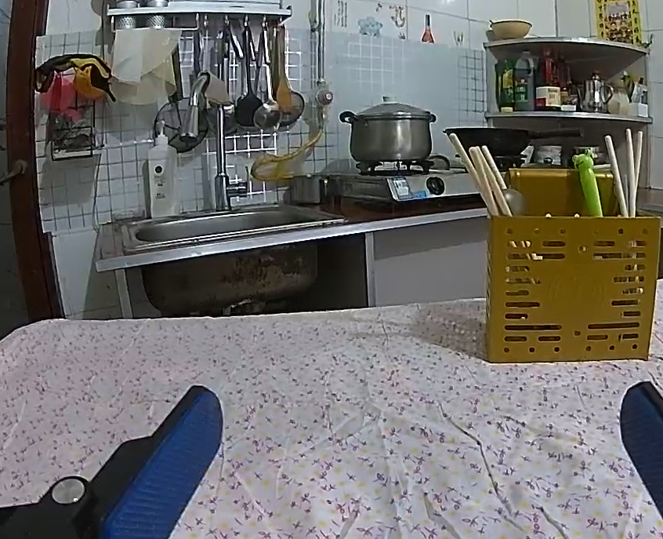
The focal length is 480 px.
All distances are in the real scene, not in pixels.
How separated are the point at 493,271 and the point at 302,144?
1318 millimetres

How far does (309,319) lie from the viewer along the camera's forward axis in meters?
0.532

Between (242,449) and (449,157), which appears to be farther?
(449,157)

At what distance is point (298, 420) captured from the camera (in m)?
0.336

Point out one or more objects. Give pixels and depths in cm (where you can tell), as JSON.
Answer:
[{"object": "yellow slotted utensil holder", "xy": [572, 289], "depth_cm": 37.0}, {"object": "metal spoon", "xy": [512, 202]}, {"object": "pot", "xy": [391, 135], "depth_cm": 133.8}, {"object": "sink", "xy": [231, 226]}]

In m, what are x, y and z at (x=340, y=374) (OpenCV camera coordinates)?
(0.006, 0.089, 0.404)

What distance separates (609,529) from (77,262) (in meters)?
1.522

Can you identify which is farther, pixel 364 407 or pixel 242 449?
pixel 364 407

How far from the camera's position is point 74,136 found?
3.741 ft

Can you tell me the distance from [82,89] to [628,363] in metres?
1.439

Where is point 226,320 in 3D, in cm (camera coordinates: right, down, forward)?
(-12.4, 5.9, 56.1)

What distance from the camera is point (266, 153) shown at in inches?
60.80

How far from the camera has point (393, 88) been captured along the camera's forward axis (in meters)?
1.746

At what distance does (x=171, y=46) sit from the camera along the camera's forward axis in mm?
1238

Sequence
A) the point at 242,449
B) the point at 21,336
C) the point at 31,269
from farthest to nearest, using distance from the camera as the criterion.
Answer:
the point at 31,269, the point at 21,336, the point at 242,449

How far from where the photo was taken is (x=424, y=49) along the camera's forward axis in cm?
177.2

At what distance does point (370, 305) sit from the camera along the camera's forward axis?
3.897 feet

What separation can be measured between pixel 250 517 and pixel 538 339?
0.282 meters
